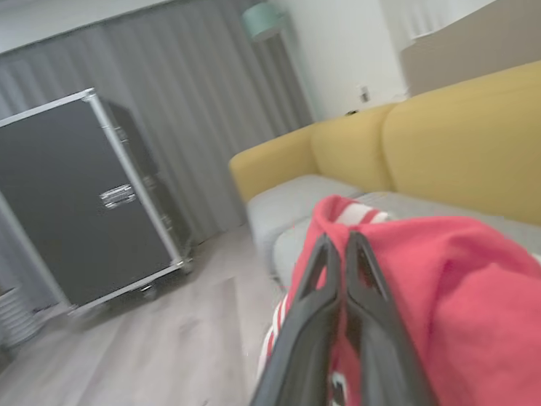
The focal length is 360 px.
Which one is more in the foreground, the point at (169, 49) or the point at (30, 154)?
the point at (30, 154)
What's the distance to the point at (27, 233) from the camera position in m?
2.32 meters
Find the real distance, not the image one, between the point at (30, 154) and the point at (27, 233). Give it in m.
0.46 meters
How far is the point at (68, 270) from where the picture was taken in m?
2.38 meters
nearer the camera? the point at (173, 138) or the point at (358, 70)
the point at (358, 70)
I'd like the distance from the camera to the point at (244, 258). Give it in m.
2.52 meters
